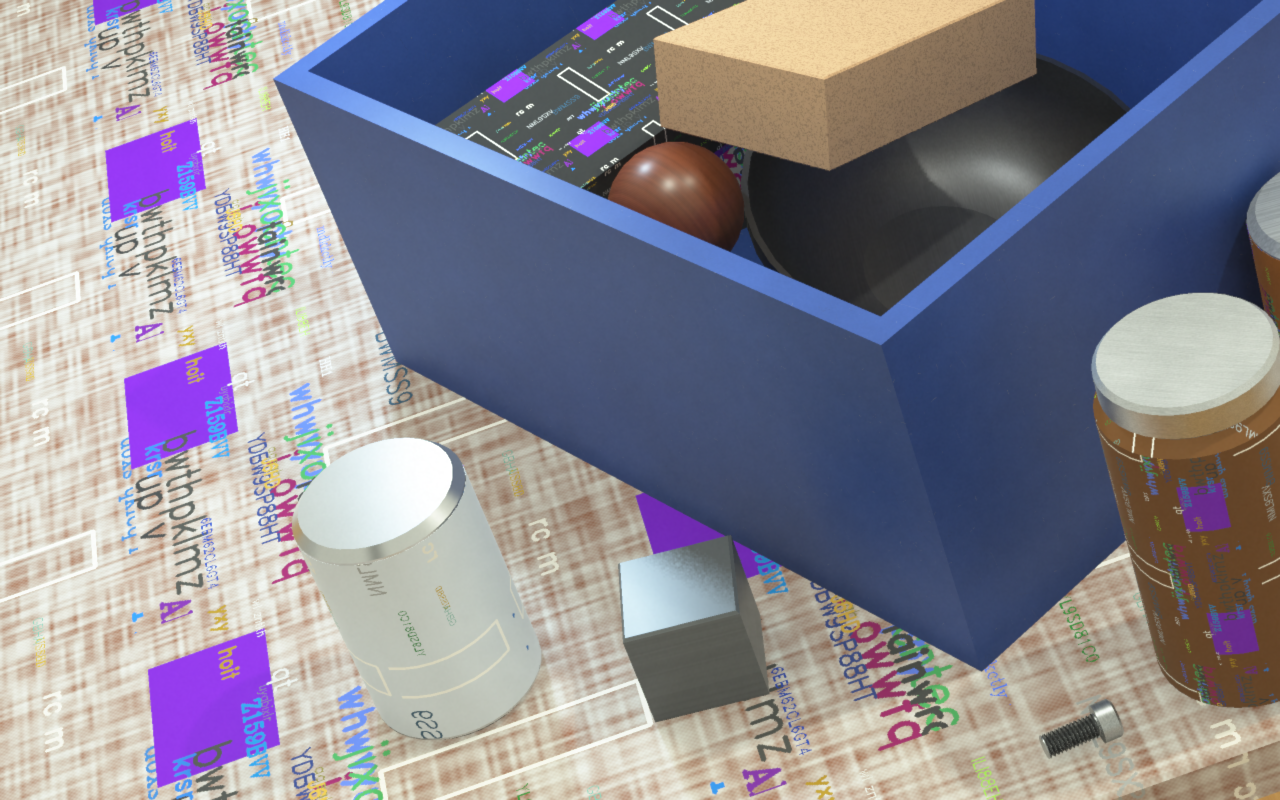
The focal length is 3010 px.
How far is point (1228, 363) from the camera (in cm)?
105.9
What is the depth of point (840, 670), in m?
1.220
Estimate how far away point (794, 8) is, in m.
1.317
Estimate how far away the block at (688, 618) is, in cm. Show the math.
Actual size ≈ 6.6 cm
Opposite edges: (671, 550), (711, 708)
Apparent size = sqrt((711 - 671)^2 + (708 - 550)^2) = 163 px
Depth = focal length * actual size / apparent size = 3010 * 6.6 / 163 = 121.9 cm
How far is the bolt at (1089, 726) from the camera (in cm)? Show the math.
Actual size ≈ 3.1 cm
Opposite edges: (1042, 747), (1118, 715)
Apparent size = sqrt((1118 - 1042)^2 + (747 - 715)^2) = 82 px
Depth = focal length * actual size / apparent size = 3010 * 3.1 / 82 = 113.8 cm
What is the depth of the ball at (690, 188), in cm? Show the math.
Actual size ≈ 5.4 cm
Opposite edges: (628, 161), (743, 211)
Apparent size = sqrt((743 - 628)^2 + (211 - 161)^2) = 125 px
Depth = focal length * actual size / apparent size = 3010 * 5.4 / 125 = 130.0 cm
